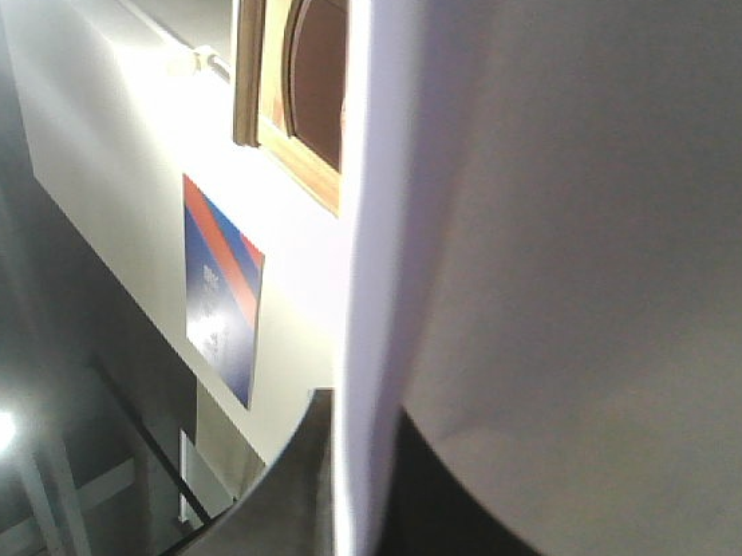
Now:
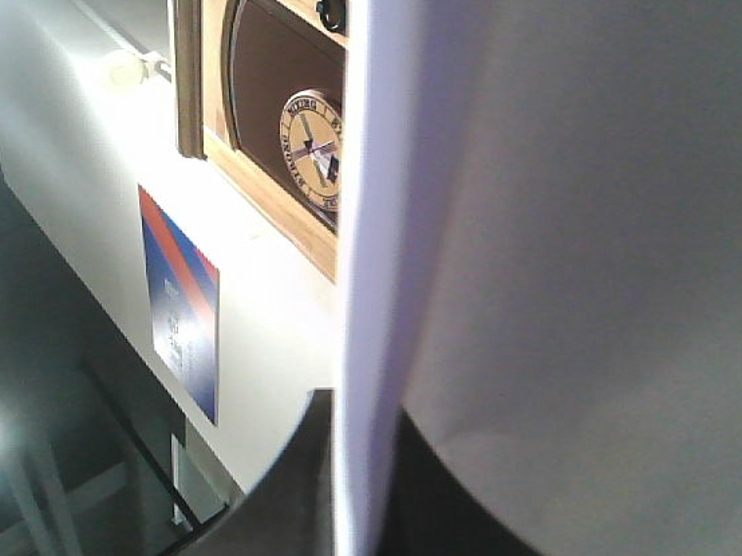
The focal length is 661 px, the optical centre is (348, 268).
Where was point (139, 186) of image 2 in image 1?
[184, 176]
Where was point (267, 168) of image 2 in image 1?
[323, 154]
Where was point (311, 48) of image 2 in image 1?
hidden
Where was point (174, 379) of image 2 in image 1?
[207, 366]
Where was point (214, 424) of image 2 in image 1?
[248, 409]
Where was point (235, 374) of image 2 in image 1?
[273, 358]
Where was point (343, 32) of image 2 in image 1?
hidden
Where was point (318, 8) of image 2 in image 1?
hidden
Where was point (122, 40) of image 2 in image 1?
[167, 36]
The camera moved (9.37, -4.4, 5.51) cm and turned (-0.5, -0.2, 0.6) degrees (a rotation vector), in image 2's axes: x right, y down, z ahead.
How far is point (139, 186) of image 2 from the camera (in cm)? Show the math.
Match in image 1: (184, 176)
Lens distortion: small
Corrected for the turn = (184, 176) rotated by (0.5, 0.2, -0.6) degrees = (185, 172)
Shift in x = 185 - 139 = 46 px
Pixels from centre = 185 - 348 = -163 px
Depth = (focal length * move right - pixels from centre * move ahead) / shift = (661 * 9.37 - (-163) * 5.51) / 46 = (6193.57 - (-898.13)) / 46 = 7091.7 / 46 = 154.2 cm
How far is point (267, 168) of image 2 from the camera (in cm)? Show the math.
Match in image 1: (323, 154)
Lens distortion: small
Corrected for the turn = (323, 154) rotated by (0.5, 0.2, -0.6) degrees = (324, 148)
Shift in x = 324 - 267 = 57 px
Pixels from centre = 324 - 348 = -24 px
Depth = (focal length * move right - pixels from centre * move ahead) / shift = (661 * 9.37 - (-24) * 5.51) / 57 = (6193.57 - (-132.24)) / 57 = 6325.81 / 57 = 111.0 cm
